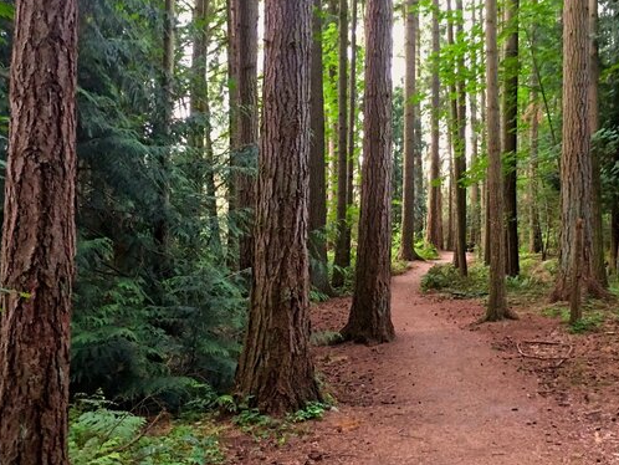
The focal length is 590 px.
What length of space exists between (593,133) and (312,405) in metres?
9.36

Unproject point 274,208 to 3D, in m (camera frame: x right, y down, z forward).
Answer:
(-0.38, -0.27, 6.61)

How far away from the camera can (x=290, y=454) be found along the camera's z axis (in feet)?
18.1

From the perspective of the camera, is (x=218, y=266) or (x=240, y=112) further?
(x=240, y=112)

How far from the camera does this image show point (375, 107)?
1019cm

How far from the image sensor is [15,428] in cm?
345

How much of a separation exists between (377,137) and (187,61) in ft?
24.5

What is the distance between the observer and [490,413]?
21.0ft

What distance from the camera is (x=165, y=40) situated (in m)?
10.5

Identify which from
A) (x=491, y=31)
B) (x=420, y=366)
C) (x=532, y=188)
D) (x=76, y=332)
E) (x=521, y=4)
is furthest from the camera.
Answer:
(x=532, y=188)

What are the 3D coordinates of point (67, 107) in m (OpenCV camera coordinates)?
(-1.39, -0.73, 3.59)

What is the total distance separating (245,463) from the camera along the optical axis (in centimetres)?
533

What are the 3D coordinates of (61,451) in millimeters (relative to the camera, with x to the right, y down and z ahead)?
(-1405, 1258, 3577)

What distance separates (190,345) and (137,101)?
136 inches

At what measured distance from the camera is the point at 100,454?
4.75m

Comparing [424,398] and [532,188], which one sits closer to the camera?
[424,398]

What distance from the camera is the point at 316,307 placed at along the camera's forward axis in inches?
541

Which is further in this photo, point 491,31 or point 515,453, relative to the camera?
point 491,31

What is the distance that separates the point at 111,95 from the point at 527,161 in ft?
41.9

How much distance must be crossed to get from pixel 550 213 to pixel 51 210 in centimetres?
2037

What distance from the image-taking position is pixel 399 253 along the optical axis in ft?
79.5

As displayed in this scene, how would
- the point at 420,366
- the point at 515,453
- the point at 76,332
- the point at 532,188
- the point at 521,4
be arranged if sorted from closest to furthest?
the point at 515,453 < the point at 76,332 < the point at 420,366 < the point at 521,4 < the point at 532,188

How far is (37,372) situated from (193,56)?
1350 cm
